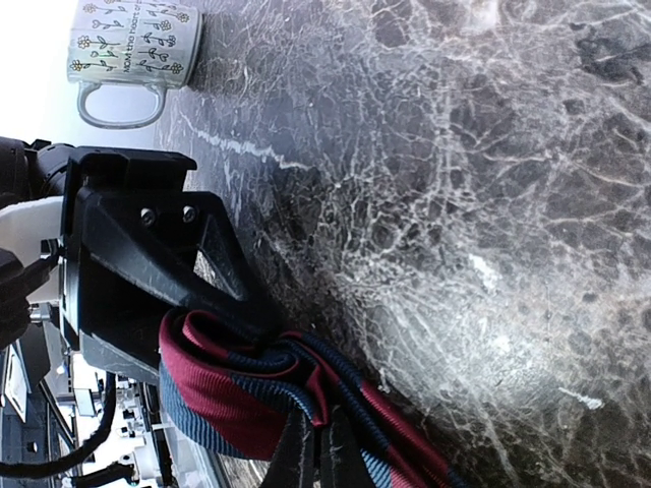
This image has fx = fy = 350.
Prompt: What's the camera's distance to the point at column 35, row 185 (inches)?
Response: 6.0 inches

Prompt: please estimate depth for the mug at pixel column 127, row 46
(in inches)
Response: 9.1 inches

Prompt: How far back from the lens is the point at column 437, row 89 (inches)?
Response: 2.6 inches

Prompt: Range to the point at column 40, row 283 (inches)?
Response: 4.3 inches

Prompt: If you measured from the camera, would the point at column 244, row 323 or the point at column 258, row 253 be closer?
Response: the point at column 244, row 323

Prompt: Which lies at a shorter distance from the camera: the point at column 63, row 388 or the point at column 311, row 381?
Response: the point at column 311, row 381

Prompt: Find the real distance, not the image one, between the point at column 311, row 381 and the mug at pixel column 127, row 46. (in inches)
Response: 11.5 inches

